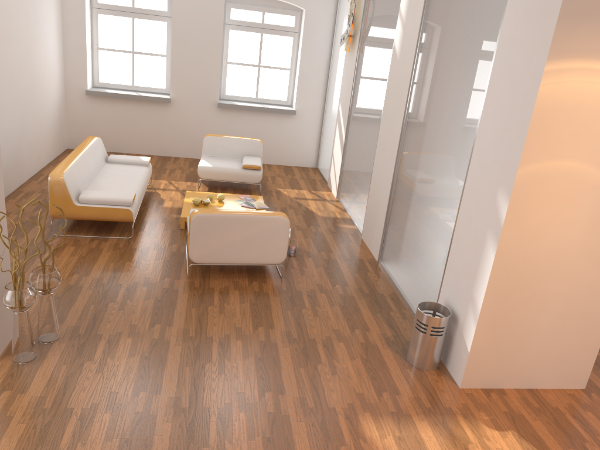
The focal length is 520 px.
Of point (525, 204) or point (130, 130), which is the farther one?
point (130, 130)

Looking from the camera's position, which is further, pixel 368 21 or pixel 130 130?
pixel 130 130

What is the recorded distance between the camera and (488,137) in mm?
3522

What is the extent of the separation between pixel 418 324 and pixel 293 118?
5.94 metres

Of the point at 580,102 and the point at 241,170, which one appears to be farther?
the point at 241,170

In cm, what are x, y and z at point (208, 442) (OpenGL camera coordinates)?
(-52, -124, -296)

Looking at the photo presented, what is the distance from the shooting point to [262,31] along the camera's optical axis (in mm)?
8794

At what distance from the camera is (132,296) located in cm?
439

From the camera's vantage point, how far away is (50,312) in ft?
11.8

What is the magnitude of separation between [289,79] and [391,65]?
12.5ft

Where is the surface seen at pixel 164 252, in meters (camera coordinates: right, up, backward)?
(-1.38, -0.28, -5.30)

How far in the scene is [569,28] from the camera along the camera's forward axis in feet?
9.49

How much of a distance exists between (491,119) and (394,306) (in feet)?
6.48

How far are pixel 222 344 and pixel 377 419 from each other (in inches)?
50.0

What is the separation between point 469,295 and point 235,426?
1812mm

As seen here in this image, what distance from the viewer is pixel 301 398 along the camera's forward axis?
3413mm

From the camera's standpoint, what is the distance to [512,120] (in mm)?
3247

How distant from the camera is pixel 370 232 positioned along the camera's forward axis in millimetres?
5999

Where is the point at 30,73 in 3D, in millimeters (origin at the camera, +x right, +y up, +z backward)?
(-3542, 1988, -6820)

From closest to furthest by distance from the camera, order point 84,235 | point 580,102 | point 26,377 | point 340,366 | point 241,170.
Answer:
point 580,102 < point 26,377 < point 340,366 < point 84,235 < point 241,170

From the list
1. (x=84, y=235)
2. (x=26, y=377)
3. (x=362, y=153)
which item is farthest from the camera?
(x=362, y=153)

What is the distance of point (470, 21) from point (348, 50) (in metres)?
3.47

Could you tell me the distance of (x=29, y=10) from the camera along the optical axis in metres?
6.67
